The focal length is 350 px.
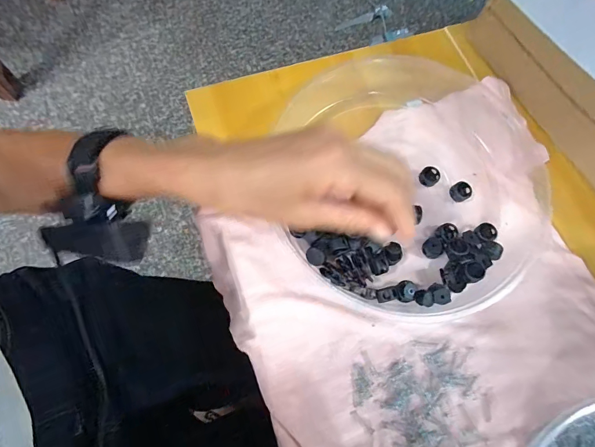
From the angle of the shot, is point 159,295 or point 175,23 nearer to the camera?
point 159,295

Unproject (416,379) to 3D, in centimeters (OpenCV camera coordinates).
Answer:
(9.2, 12.1, 27.3)

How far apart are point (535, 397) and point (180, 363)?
0.327 metres

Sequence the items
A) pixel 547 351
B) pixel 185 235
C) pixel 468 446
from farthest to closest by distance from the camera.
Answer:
pixel 185 235 → pixel 547 351 → pixel 468 446

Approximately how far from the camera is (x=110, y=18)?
1.046m

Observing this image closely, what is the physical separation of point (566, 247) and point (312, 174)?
10.44 inches

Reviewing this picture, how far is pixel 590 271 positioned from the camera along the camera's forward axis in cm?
31.1

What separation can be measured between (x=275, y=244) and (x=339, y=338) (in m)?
0.094

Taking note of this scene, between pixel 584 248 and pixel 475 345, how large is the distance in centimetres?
14.4

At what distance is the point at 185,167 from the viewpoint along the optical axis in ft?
0.689

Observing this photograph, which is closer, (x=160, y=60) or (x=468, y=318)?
(x=468, y=318)

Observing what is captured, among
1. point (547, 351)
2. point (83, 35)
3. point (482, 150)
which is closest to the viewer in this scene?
point (547, 351)

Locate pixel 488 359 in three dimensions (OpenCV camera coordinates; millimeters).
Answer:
(153, 109, 284)

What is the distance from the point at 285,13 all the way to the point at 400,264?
3.442 feet

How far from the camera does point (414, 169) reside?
0.335m

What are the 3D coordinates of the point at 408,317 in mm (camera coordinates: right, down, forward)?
(91, 76, 289)

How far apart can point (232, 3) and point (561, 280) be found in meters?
1.168

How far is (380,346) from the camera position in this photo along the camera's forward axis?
28.2cm

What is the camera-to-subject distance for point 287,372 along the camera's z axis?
27.3cm

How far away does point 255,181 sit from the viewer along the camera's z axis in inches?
7.99

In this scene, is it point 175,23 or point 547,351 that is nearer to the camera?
point 547,351

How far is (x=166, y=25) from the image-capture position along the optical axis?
1.048 meters

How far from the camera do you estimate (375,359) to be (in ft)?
0.914
